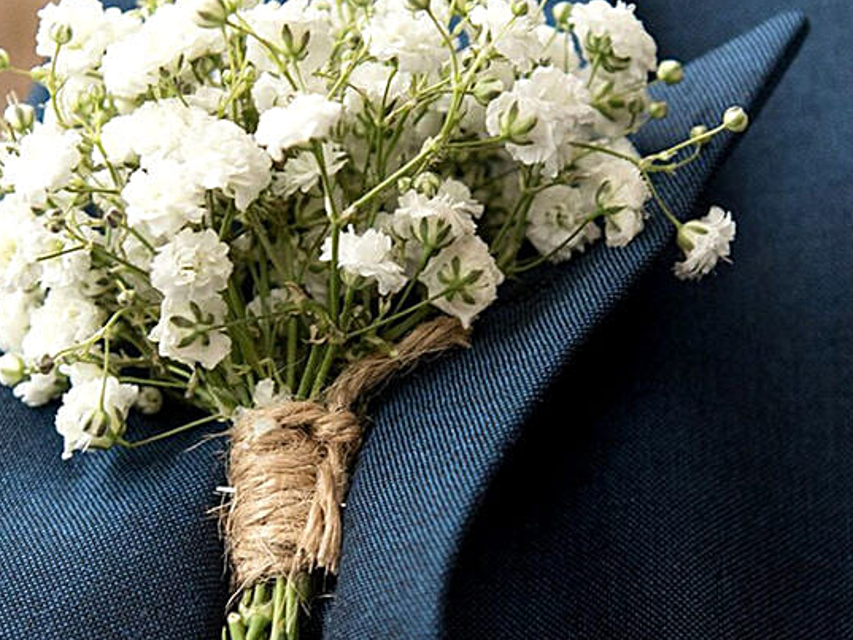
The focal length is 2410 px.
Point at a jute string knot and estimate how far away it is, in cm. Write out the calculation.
Location: (307, 462)
Opposite edges: (234, 577), (443, 316)
Span in pixels = √((443 − 234)² + (577 − 316)²) = 334 px
Physical span ≈ 3.6 cm
Distance = focal length × physical span / span in pixels = 2410 × 3.6 / 334 = 26.0 cm
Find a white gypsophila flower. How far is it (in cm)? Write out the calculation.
Location: (156, 51)
Opposite edges: (105, 83), (212, 27)
Span in pixels = √((212 − 105)² + (83 − 27)²) = 121 px
Physical span ≈ 1.2 cm
Distance = focal length × physical span / span in pixels = 2410 × 1.2 / 121 = 23.9 cm
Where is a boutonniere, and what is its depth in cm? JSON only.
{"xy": [293, 232], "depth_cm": 25.5}
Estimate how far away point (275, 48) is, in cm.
25.0
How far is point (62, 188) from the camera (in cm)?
25.0
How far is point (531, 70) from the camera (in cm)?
25.3
